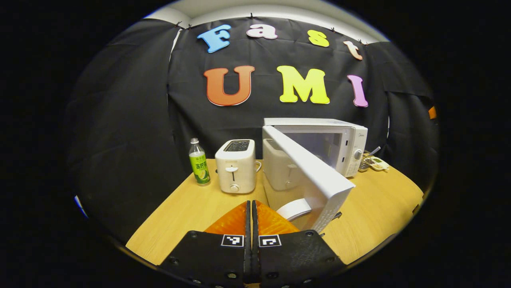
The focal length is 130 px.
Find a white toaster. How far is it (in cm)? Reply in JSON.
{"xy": [235, 166], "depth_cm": 36.4}
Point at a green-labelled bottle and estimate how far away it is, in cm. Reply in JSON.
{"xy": [199, 162], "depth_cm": 41.6}
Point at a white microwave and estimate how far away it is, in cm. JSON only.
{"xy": [351, 140], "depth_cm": 36.0}
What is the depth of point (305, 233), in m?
0.063
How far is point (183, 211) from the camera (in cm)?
29.2
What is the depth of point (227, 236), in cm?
6.4
